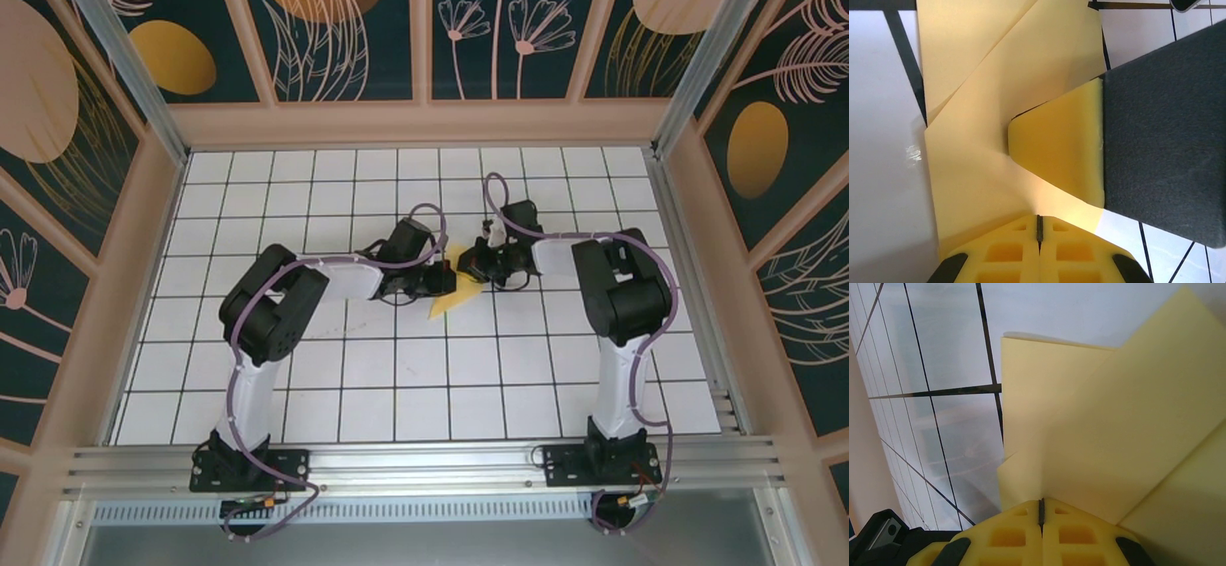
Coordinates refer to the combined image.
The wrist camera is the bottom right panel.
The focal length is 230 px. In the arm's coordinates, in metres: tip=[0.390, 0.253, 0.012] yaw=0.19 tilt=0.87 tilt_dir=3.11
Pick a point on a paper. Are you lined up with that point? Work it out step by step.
Paper: pixel (1108, 425)
Spot straight below the gripper: (1048, 509)
Gap right in the picture ≈ 0.025 m
Gap up in the picture ≈ 0.042 m
Picture right, in the arm's axes = (cos(yaw), sin(yaw)) = (cos(0.19), sin(0.19)) = (0.982, 0.189)
Picture up, in the arm's axes = (-sin(yaw), cos(yaw)) = (-0.189, 0.982)
Move = gap right × picture right + gap up × picture up = 0.025 × (0.982, 0.189) + 0.042 × (-0.189, 0.982) = (0.017, 0.046) m
Target = tip + move = (0.390, 0.253) + (0.017, 0.046) = (0.407, 0.299) m
Length of the move = √(0.017² + 0.046²) = 0.049 m
Lined up (within 0.02 m)? 0.049 ≥ 0.02, so no
